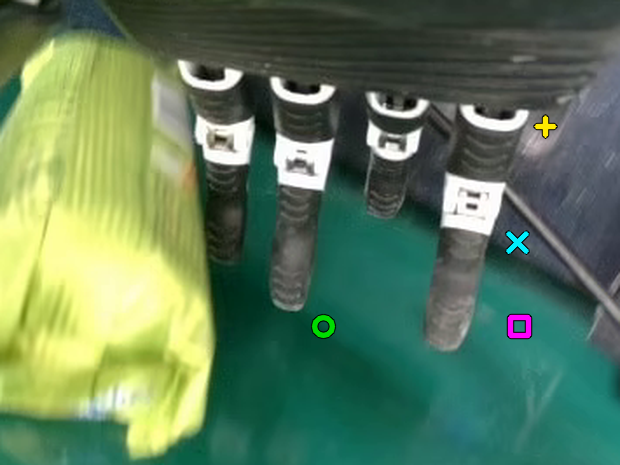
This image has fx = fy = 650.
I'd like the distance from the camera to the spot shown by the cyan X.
8.2 inches
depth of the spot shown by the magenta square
8.1 inches
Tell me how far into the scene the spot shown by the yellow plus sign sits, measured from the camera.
7.5 inches
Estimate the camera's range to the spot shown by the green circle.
7.3 inches
